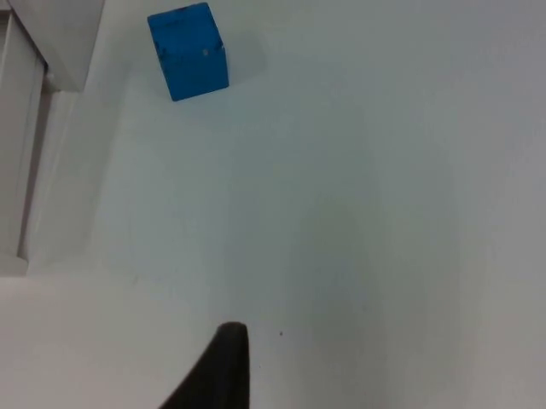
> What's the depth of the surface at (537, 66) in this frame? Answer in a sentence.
The range from the camera to the surface at (537, 66) is 44.3 cm.
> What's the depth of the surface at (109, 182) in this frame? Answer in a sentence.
The range from the camera to the surface at (109, 182) is 39.8 cm.
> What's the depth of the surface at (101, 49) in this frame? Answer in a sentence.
The range from the camera to the surface at (101, 49) is 44.7 cm.
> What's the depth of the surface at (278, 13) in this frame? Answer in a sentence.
The range from the camera to the surface at (278, 13) is 46.4 cm.
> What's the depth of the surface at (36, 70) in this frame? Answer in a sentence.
The range from the camera to the surface at (36, 70) is 39.1 cm.
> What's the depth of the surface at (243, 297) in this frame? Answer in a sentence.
The range from the camera to the surface at (243, 297) is 36.4 cm.
